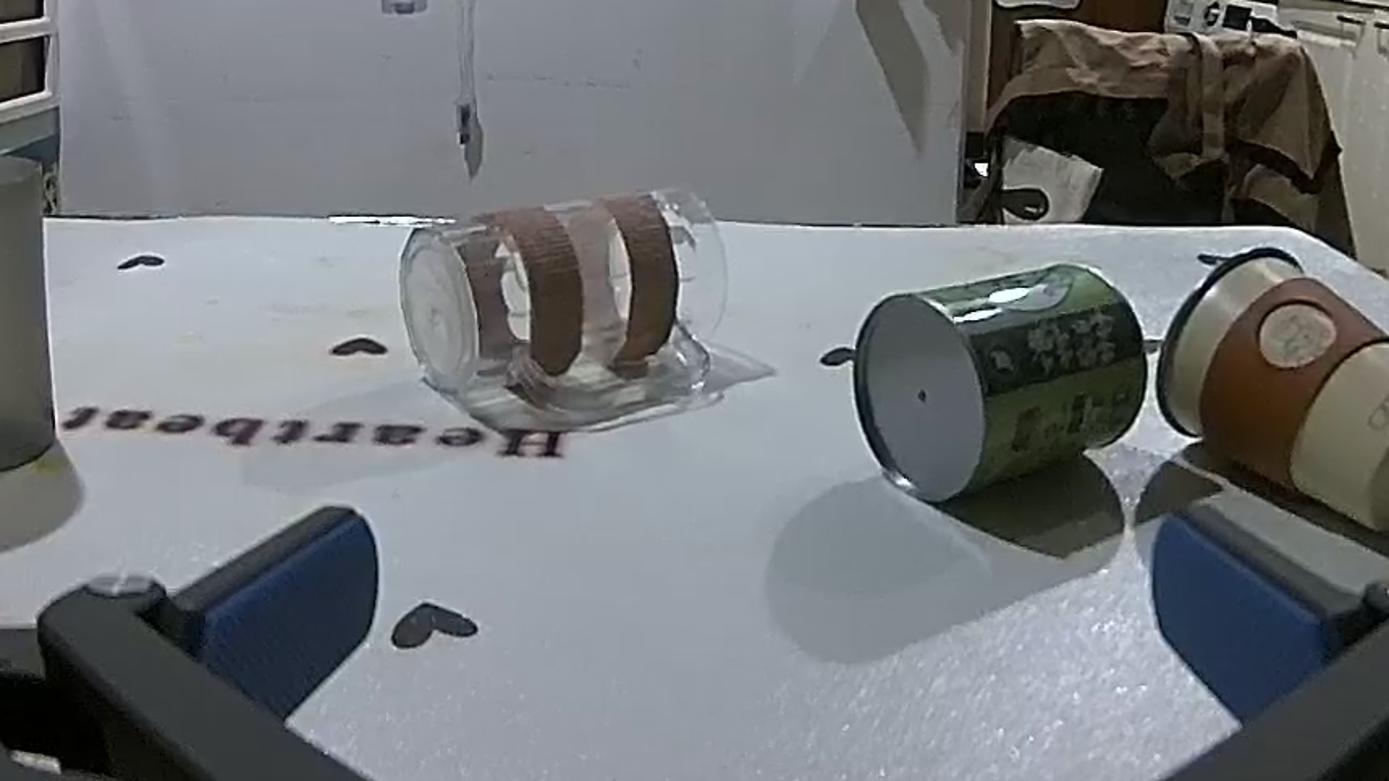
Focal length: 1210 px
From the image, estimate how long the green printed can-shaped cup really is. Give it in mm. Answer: 108 millimeters
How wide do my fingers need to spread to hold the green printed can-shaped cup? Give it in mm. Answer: 69 millimeters
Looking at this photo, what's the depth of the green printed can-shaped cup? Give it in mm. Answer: 383 millimeters
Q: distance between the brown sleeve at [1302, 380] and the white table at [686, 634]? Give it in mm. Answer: 222 millimeters
